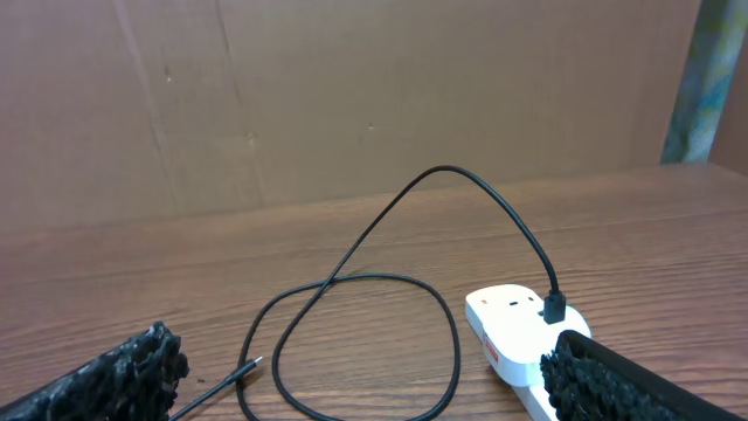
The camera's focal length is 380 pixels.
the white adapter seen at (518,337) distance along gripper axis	0.13 m
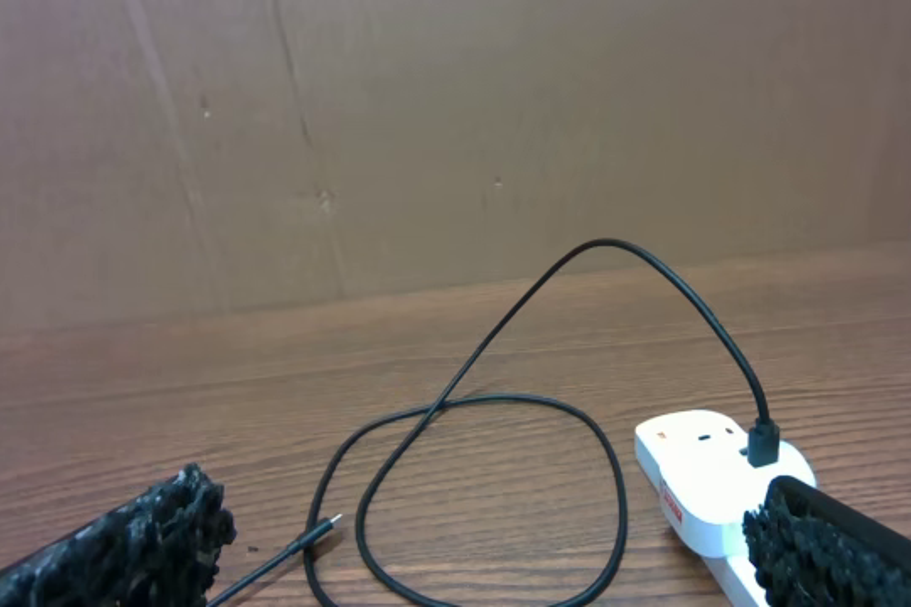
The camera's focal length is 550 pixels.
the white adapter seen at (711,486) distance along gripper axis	0.13 m
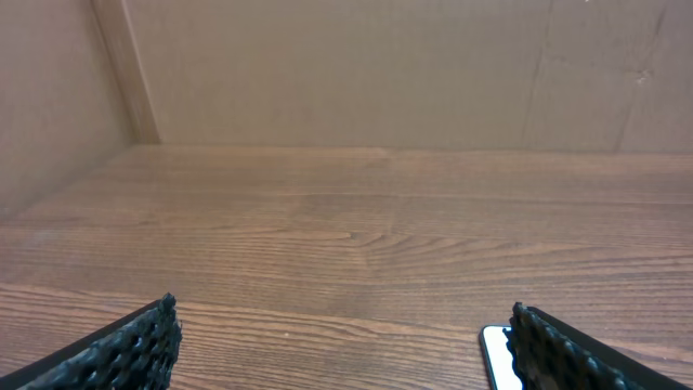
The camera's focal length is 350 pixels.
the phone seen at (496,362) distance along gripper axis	0.11 m
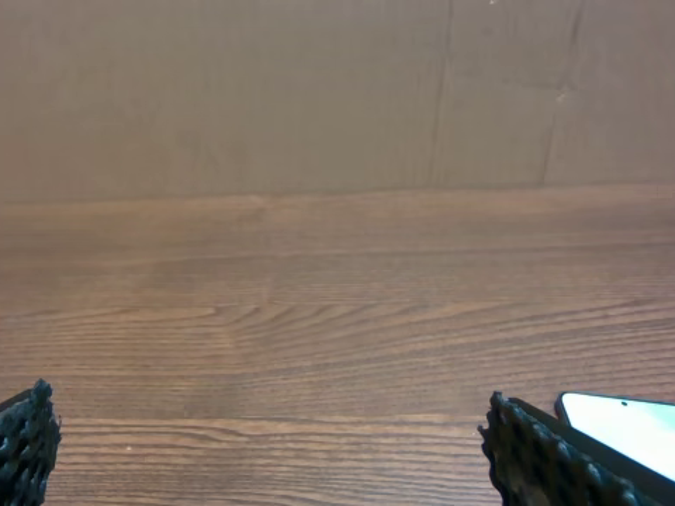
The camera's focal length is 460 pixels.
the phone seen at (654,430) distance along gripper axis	0.13 m
